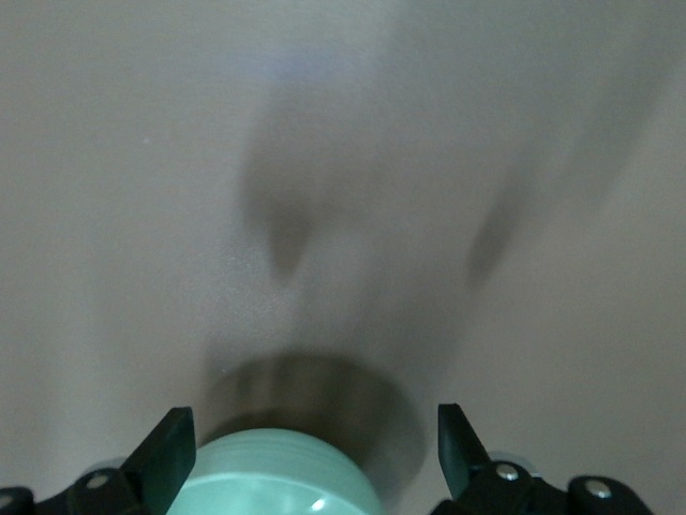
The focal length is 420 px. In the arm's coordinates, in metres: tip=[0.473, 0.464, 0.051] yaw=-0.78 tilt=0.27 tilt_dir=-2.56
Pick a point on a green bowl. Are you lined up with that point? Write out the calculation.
Green bowl: at (255, 471)
Where the gripper would land: (329, 336)
Gap right in the image ≈ -0.026 m
Gap up in the image ≈ -0.032 m
Image right, in the arm's axes = (cos(yaw), sin(yaw)) = (cos(-0.78), sin(-0.78)) = (0.711, -0.703)
Image up, in the arm's axes = (-sin(yaw), cos(yaw)) = (0.703, 0.711)
Move = gap right * image right + gap up * image up = -0.026 * (0.711, -0.703) + (-0.032) * (0.703, 0.711) = (-0.041, -0.004) m
Target = tip + move = (0.473, 0.464) + (-0.041, -0.004) = (0.432, 0.460) m
Distance to move = sqrt((-0.041)^2 + (-0.004)^2) = 0.041 m
Lined up (within 0.02 m)? 0.041 >= 0.02, so no
